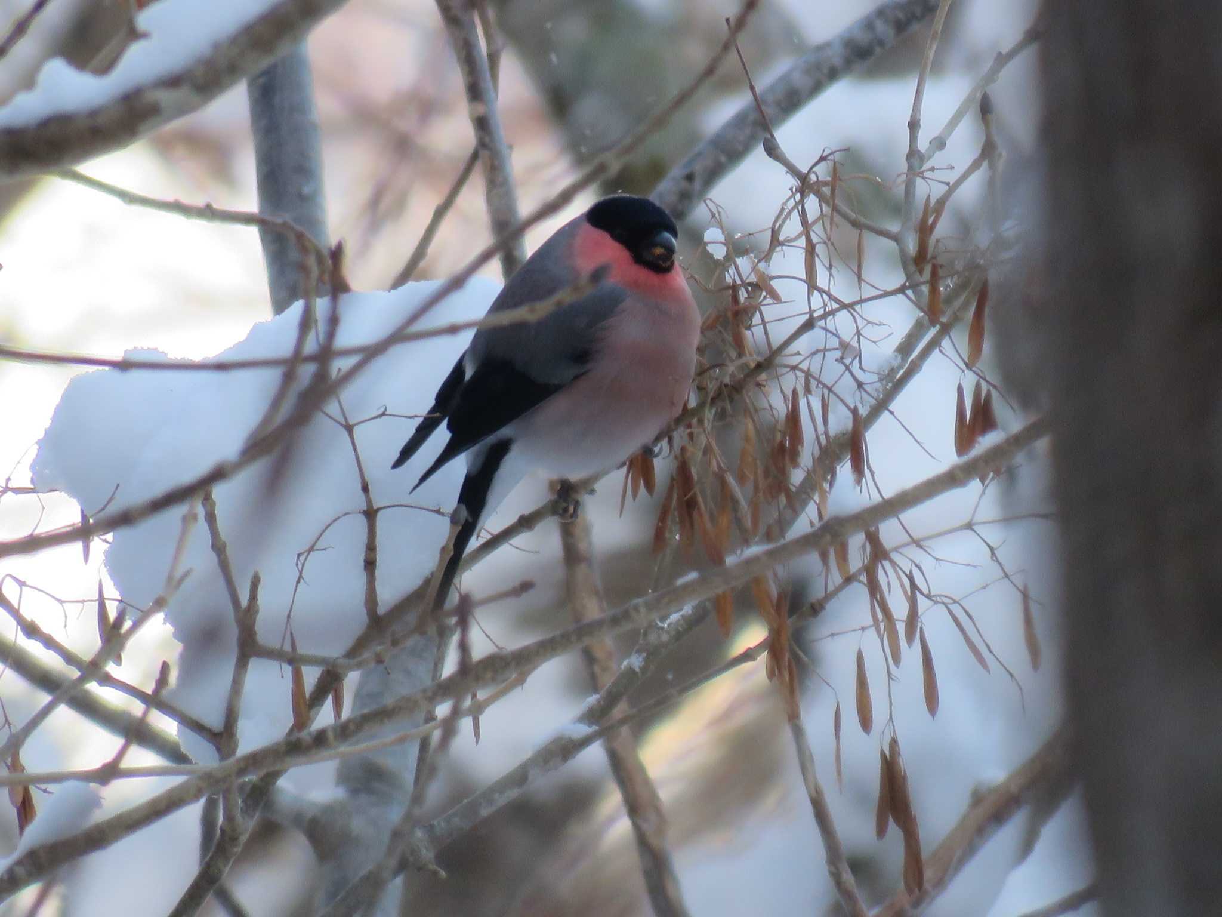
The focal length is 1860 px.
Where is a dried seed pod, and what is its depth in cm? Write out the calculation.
Location: (298, 692)
Endpoints: (291, 631), (301, 730)
Span in pixels = sqrt((301 - 291)**2 + (730 - 631)**2) = 100 px
True span ~ 3.0 cm
Distance from the camera = focal length * true span / span in pixels = 1860 * 3.0 / 100 = 55.8 cm
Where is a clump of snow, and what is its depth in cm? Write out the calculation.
Location: (268, 495)
Endpoints: (136, 605), (495, 290)
Span in pixels = sqrt((495 - 136)**2 + (605 - 290)**2) = 478 px
True span ~ 16.2 cm
Distance from the camera = focal length * true span / span in pixels = 1860 * 16.2 / 478 = 63.0 cm
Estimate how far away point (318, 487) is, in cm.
63.6
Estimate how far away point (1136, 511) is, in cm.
33.9
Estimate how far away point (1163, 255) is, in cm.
33.3
